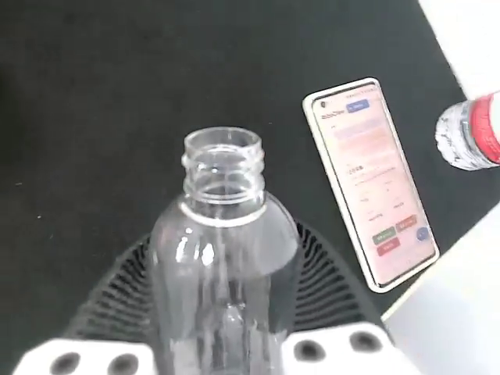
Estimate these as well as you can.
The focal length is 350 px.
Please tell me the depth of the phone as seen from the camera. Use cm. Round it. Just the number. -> 29
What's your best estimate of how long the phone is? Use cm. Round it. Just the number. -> 16
